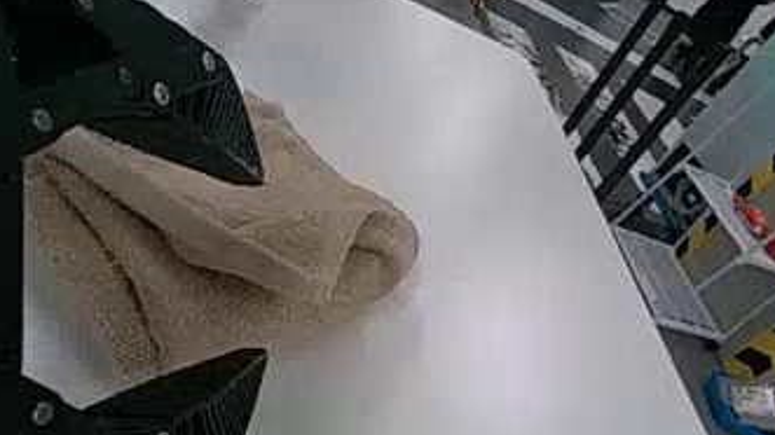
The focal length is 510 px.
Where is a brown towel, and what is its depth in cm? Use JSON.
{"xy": [165, 272], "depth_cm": 24.4}
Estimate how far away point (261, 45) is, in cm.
49.5
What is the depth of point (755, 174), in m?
2.242
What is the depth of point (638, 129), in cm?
372.3
